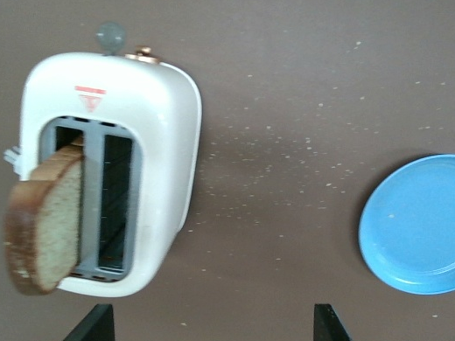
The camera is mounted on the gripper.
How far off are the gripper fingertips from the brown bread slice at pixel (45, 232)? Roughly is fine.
15 cm from the fingertips.
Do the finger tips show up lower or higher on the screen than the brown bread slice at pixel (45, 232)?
In the image, the finger tips appear lower than the brown bread slice at pixel (45, 232).
